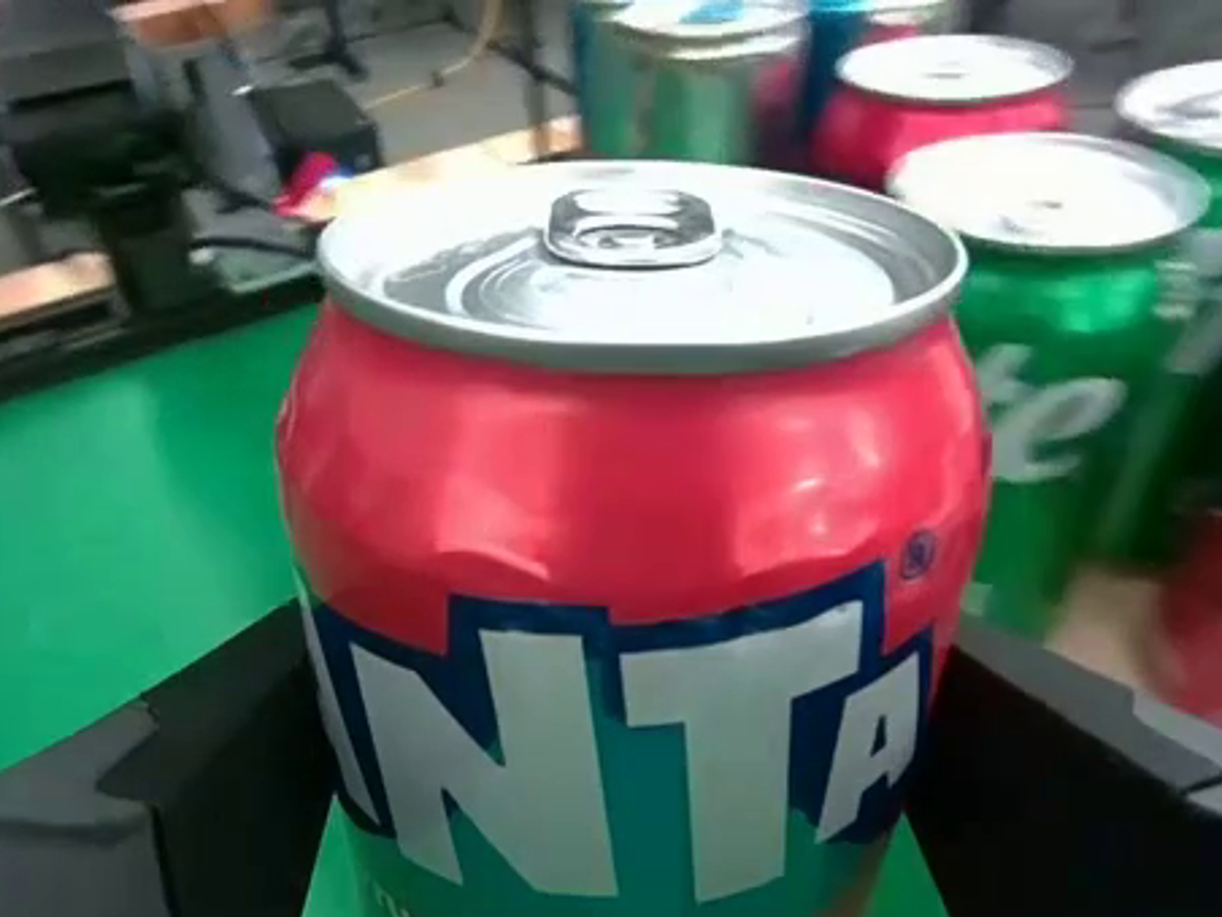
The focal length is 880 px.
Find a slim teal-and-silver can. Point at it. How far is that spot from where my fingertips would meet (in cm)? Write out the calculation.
Where the fingertips would meet: pixel (628, 630), depth ≈ 10.9 cm
Slim teal-and-silver can: pixel (715, 50), depth ≈ 24.9 cm
Forward = object depth − fingertip depth = 24.9 − 10.9 = 14.0 cm
Right of the fingertips ≈ 3.9 cm
Down from the fingertips ≈ -14.1 cm
Distance = √(forward² + right² + down²) = √(14.0² + 3.9² + (-14.1)²) = 20.2 cm
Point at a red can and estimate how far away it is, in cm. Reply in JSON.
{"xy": [931, 90], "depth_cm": 22.1}
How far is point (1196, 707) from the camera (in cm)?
20.7
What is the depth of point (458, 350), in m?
0.063
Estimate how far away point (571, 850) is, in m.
0.071
